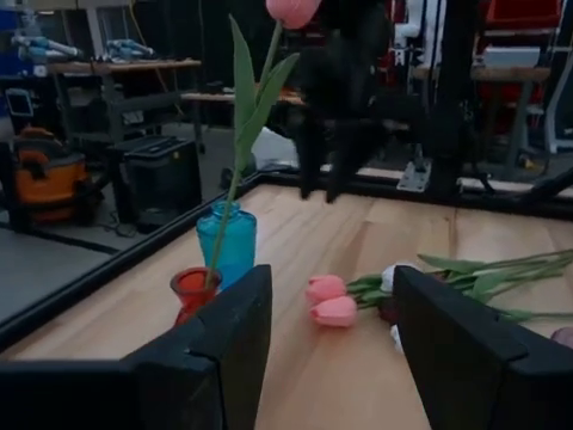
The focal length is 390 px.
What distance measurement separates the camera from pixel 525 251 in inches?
20.89

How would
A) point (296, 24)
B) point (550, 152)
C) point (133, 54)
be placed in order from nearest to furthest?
point (296, 24) < point (550, 152) < point (133, 54)

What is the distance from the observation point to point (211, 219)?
0.450 meters

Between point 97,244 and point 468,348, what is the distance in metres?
2.623

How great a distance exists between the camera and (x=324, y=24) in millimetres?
354

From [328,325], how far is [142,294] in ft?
0.735

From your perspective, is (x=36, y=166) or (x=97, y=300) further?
(x=36, y=166)

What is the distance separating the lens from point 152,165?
2.347 metres

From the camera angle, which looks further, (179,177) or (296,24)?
(179,177)

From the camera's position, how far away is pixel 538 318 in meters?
0.396

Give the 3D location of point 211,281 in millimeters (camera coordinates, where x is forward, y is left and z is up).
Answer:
(286, 54, -49)

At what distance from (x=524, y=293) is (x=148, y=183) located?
2315mm

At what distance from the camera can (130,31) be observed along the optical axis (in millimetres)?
4246

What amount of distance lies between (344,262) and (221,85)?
3305 millimetres

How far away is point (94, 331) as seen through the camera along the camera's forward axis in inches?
15.78

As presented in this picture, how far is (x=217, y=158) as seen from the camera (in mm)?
3785

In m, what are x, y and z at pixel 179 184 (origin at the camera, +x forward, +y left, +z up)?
(2.545, 0.691, 0.197)
